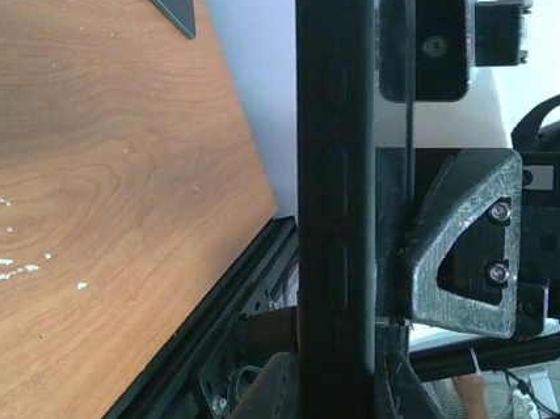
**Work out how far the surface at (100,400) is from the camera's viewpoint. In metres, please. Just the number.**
0.339

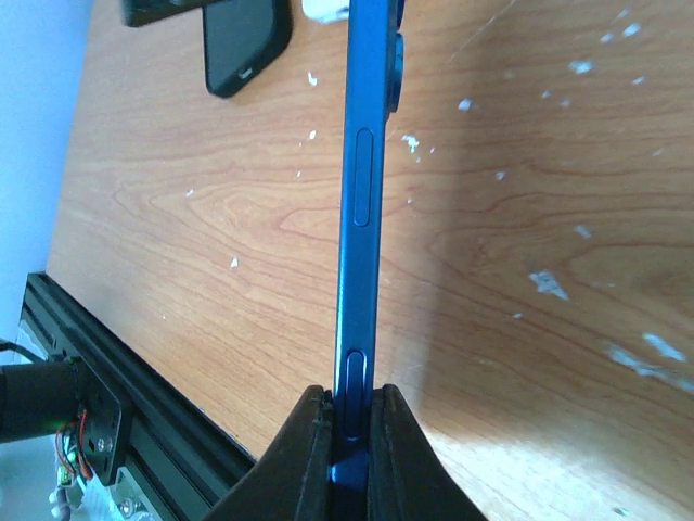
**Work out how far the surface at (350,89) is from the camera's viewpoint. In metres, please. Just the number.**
0.077

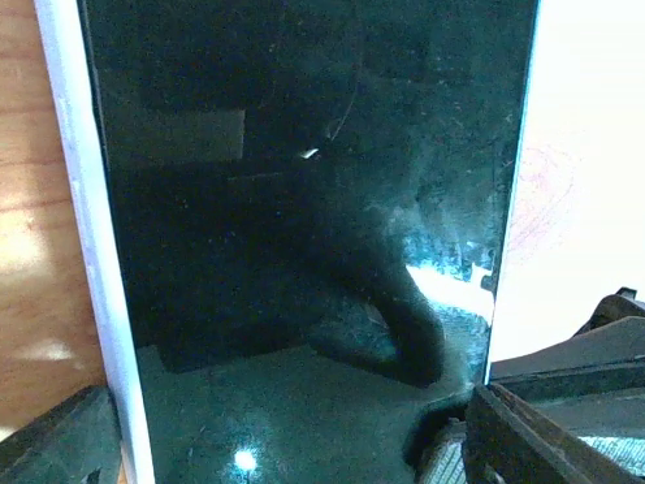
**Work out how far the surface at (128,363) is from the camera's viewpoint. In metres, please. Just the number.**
0.078

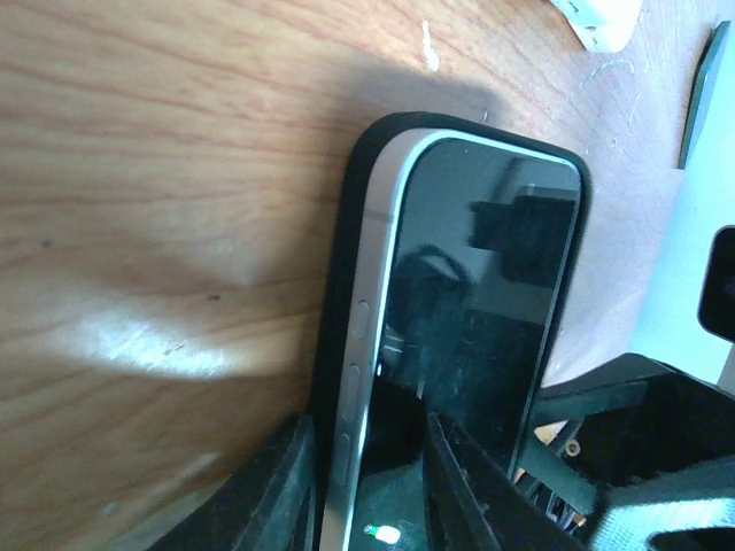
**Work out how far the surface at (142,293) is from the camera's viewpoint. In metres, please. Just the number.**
0.062

